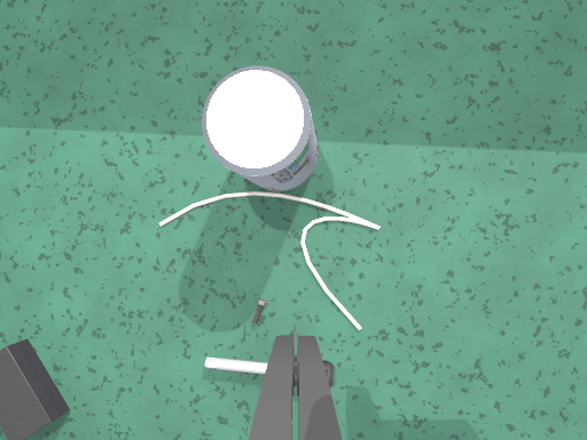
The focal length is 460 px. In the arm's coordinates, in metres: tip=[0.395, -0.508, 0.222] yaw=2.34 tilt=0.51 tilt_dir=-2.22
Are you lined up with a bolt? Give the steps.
Bolt: pixel (259, 309)
Going straight down, the gripper lands at: (319, 273)
Gap right in the picture ≈ -0.049 m
Gap up in the picture ≈ -0.030 m
Picture right, in the arm's axes = (cos(yaw), sin(yaw)) = (cos(2.34), sin(2.34)) = (-0.696, 0.718)
Picture up, in the arm's axes = (-sin(yaw), cos(yaw)) = (-0.718, -0.696)
Move = gap right × picture right + gap up × picture up = -0.049 × (-0.696, 0.718) + (-0.030) × (-0.718, -0.696) = (0.056, -0.014) m
Goal = tip + move = (0.395, -0.508) + (0.056, -0.014) = (0.451, -0.522) m
Length of the move = √(0.056² + (-0.014)²) = 0.058 m
Lined up (within 0.02 m)? 0.058 ≥ 0.02, so no
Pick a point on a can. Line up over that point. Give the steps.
Can: pixel (261, 127)
Going straight down, the gripper lands at: (319, 273)
Gap right in the picture ≈ -0.030 m
Gap up in the picture ≈ 0.097 m
Picture right, in the arm's axes = (cos(yaw), sin(yaw)) = (cos(2.34), sin(2.34)) = (-0.696, 0.718)
Picture up, in the arm's axes = (-sin(yaw), cos(yaw)) = (-0.718, -0.696)
Move = gap right × picture right + gap up × picture up = -0.030 × (-0.696, 0.718) + 0.097 × (-0.718, -0.696) = (-0.049, -0.089) m
Goal = tip + move = (0.395, -0.508) + (-0.049, -0.089) = (0.346, -0.597) m
Length of the move = √((-0.049)² + (-0.089)²) = 0.102 m
Lined up already (within 0.02 m)? 0.102 ≥ 0.02, so no
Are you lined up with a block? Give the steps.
Block: pixel (26, 393)
Going straight down, the gripper lands at: (319, 273)
Gap right in the picture ≈ -0.240 m
Gap up in the picture ≈ -0.101 m
Picture right, in the arm's axes = (cos(yaw), sin(yaw)) = (cos(2.34), sin(2.34)) = (-0.696, 0.718)
Picture up, in the arm's axes = (-sin(yaw), cos(yaw)) = (-0.718, -0.696)
Move = gap right × picture right + gap up × picture up = -0.240 × (-0.696, 0.718) + (-0.101) × (-0.718, -0.696) = (0.240, -0.102) m
Goal = tip + move = (0.395, -0.508) + (0.240, -0.102) = (0.635, -0.610) m
Length of the move = √(0.240² + (-0.102)²) = 0.261 m
Lined up (within 0.02 m)? 0.261 ≥ 0.02, so no
